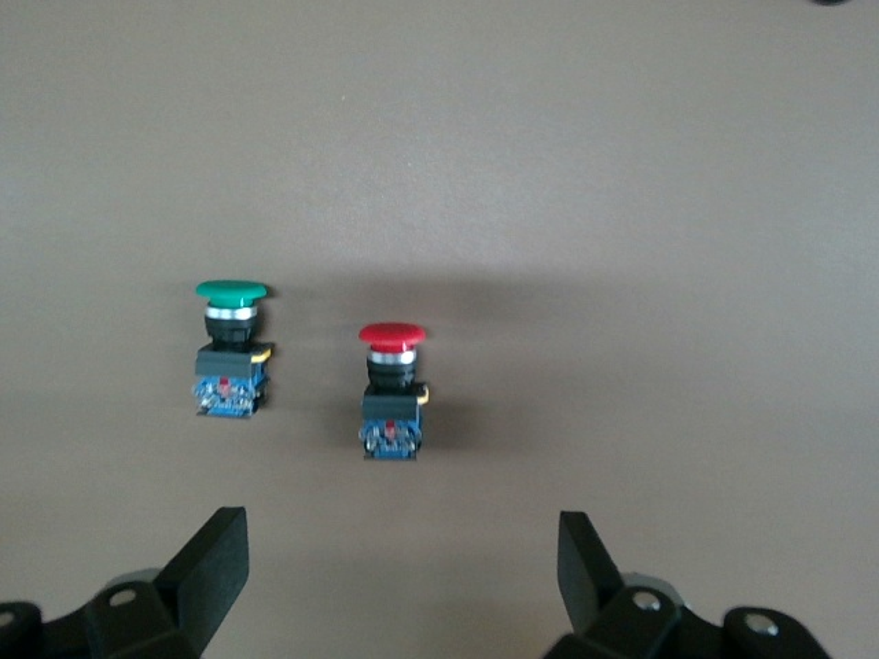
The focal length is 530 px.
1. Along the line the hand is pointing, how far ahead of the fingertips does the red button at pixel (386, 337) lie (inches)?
5.6 in
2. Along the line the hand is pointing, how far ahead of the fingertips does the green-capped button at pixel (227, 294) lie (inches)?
5.6 in
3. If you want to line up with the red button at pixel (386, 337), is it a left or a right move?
left
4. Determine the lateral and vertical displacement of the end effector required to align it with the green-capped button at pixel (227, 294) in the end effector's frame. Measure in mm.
left: 108 mm, then up: 65 mm
